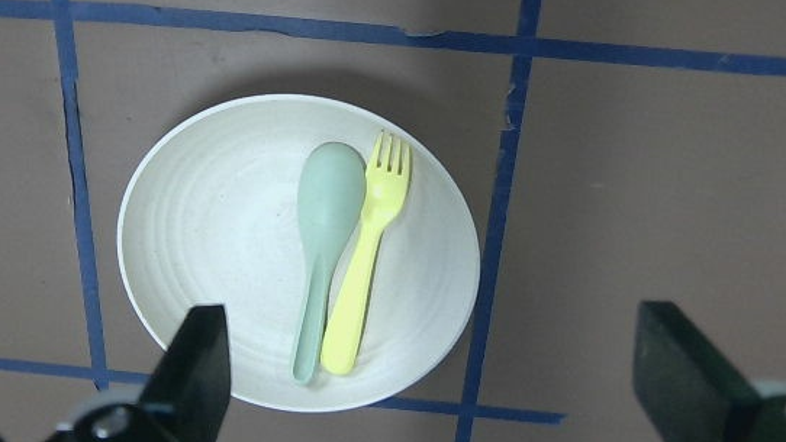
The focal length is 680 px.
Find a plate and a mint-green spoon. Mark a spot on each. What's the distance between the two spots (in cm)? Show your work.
Plate: at (206, 215), depth ≈ 38.7 cm
Mint-green spoon: at (332, 183), depth ≈ 36.3 cm
Difference across the image ≈ 7.6 cm
Depth difference = 38.7 - 36.3 = 2.4 cm
Distance = √(difference across the image² + depth difference²) = √(7.6² + 2.4²) = 8.0 cm
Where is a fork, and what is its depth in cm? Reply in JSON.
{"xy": [390, 161], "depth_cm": 36.4}
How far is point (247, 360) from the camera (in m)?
0.412
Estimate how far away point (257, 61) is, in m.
0.357
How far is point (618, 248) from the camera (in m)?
0.386
